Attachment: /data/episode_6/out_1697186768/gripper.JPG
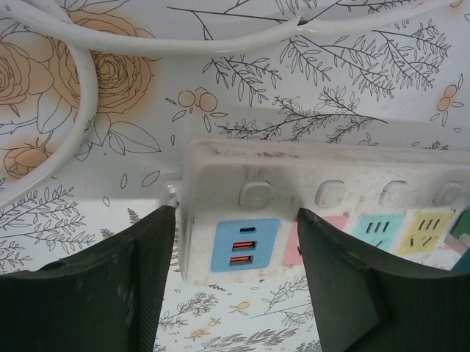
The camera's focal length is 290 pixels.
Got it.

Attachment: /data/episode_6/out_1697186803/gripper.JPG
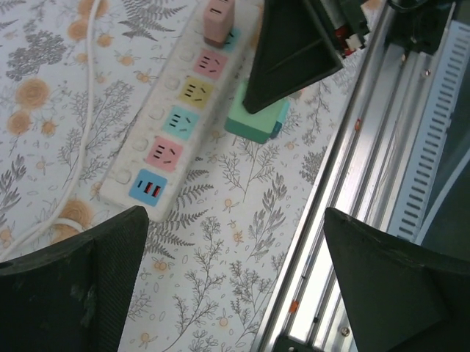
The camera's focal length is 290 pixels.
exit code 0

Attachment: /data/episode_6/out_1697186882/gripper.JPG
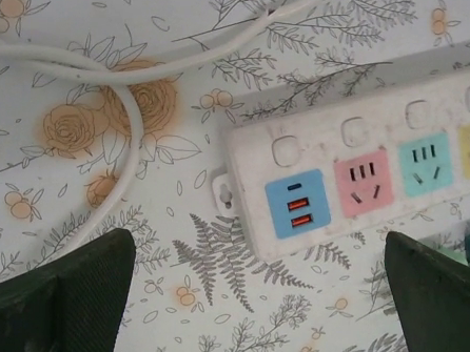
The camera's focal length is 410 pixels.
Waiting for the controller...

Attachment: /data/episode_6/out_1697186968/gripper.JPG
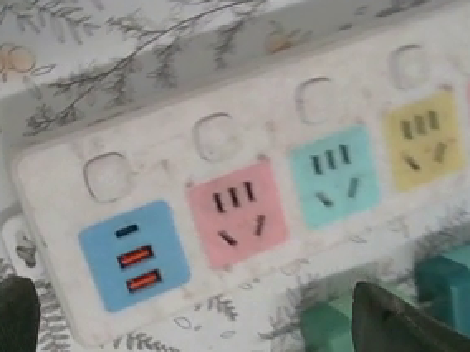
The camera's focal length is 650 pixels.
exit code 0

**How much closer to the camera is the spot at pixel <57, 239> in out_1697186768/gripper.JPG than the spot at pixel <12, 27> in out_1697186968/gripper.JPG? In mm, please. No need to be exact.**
77

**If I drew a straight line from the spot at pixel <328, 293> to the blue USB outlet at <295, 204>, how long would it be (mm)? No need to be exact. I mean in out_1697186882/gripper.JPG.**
84

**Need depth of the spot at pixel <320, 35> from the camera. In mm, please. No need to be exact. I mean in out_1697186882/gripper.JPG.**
252

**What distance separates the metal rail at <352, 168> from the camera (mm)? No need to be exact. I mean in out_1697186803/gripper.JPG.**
365

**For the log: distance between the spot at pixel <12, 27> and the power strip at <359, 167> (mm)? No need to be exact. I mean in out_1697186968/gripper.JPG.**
142

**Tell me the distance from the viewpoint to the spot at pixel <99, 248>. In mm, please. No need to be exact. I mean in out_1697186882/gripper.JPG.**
122

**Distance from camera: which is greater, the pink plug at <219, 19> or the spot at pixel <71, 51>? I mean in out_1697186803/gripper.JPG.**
spot at pixel <71, 51>

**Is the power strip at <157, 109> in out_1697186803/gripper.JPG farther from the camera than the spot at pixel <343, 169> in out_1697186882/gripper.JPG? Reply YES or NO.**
YES

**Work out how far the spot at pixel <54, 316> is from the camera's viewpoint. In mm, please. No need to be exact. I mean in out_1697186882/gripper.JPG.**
93

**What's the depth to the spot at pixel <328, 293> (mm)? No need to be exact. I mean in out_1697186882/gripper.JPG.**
278

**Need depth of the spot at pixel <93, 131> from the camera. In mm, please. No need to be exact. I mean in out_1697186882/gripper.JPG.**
235

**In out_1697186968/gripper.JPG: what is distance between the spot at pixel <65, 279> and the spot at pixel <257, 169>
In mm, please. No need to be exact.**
81

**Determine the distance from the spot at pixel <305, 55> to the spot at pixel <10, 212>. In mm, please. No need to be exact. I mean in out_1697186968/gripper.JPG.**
126

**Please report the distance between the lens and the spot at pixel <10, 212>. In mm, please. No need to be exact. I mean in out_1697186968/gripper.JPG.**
242

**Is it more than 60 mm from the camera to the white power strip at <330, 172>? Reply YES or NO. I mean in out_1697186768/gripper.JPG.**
YES

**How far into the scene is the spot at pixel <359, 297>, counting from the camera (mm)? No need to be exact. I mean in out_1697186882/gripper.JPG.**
283

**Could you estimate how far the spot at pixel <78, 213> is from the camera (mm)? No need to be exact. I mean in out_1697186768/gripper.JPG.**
151

